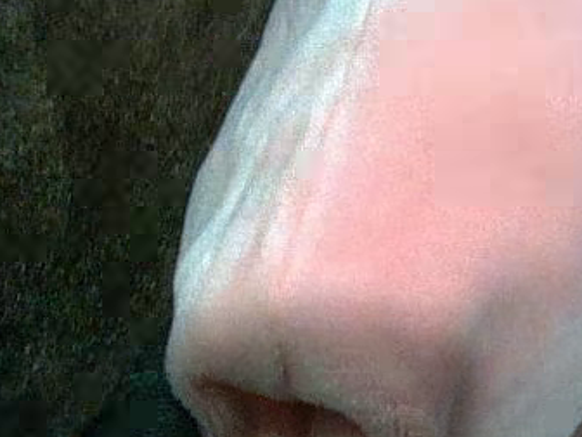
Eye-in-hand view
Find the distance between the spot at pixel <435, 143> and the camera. Its depth is about 0.070m.
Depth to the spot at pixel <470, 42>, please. 0.075m.
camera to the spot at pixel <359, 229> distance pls The depth is 0.066m.
